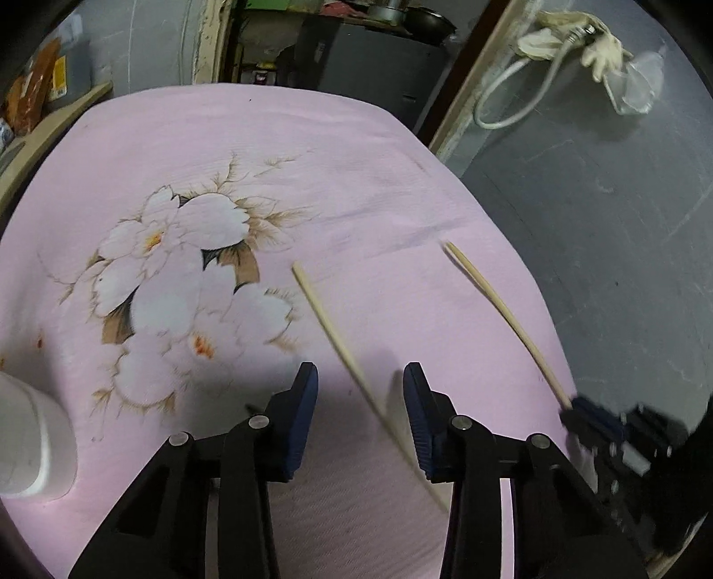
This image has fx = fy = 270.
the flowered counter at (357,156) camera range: 22.5 cm
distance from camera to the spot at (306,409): 9.2 cm
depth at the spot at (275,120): 22.0 cm
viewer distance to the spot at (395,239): 17.8 cm
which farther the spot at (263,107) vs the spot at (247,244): the spot at (263,107)
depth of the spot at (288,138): 21.0 cm
